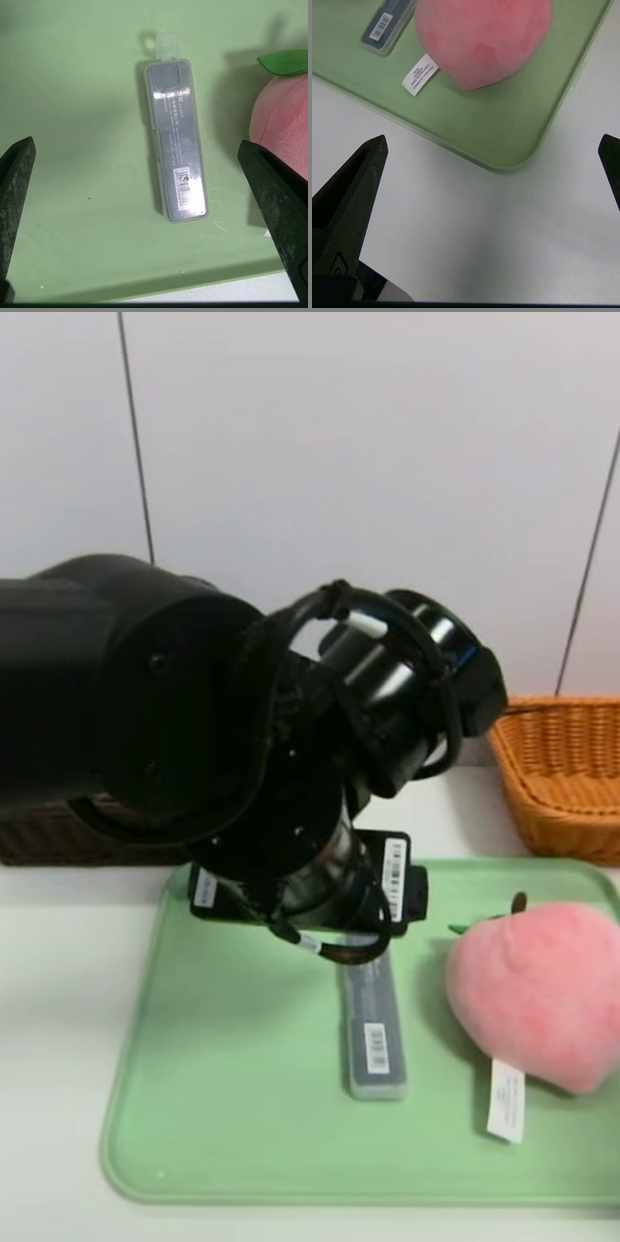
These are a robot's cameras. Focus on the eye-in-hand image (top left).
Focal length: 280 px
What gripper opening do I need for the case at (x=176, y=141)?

Around 3.5 centimeters.

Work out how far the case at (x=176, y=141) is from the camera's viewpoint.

Around 21.2 centimeters.

